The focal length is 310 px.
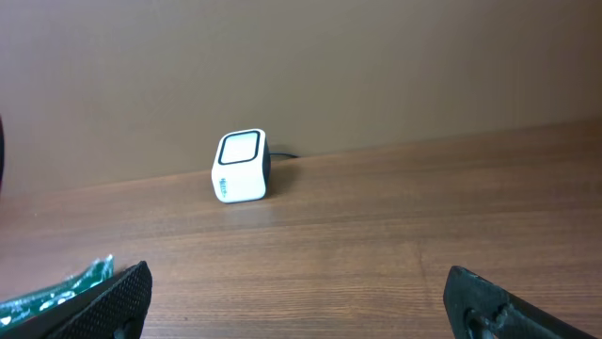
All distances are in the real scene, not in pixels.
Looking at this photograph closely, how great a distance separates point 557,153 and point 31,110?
1003mm

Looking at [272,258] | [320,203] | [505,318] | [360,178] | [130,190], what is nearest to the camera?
[505,318]

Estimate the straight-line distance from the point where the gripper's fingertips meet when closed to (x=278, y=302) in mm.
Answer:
245

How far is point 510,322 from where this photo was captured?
67 millimetres

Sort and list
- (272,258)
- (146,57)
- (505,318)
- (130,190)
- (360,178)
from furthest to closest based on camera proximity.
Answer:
(130,190) → (146,57) → (360,178) → (272,258) → (505,318)

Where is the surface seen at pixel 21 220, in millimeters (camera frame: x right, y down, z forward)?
(-578, 109, 631)

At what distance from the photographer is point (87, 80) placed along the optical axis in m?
0.61

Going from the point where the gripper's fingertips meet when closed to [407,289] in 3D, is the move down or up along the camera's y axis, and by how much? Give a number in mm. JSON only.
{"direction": "down", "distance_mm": 84}

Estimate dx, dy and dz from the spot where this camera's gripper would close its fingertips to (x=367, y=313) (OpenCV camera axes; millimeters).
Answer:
(65, 101, 190)

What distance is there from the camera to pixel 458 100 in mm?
546

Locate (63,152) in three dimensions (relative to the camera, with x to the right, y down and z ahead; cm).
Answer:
(-54.3, -3.8, 70.0)

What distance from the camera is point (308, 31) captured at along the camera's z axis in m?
0.52

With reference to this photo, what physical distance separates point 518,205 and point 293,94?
39.4 cm

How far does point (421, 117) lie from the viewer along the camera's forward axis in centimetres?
56.8

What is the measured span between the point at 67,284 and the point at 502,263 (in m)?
0.53

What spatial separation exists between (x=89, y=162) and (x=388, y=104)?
2.213ft

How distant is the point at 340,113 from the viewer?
583 mm

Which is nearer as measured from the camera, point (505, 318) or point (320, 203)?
point (505, 318)

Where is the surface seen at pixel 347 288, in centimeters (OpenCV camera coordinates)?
(5.1, 12.4, 31.4)

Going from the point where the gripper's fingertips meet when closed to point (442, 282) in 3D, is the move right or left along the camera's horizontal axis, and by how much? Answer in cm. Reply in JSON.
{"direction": "right", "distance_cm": 14.3}

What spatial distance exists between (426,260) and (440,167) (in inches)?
8.47

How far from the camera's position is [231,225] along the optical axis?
0.46 meters

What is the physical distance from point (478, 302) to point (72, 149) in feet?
2.75

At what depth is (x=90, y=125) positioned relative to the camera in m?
0.66

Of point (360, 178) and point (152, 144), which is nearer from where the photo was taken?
point (360, 178)

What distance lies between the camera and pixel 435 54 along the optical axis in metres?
0.52

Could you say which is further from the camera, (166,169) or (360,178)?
(166,169)
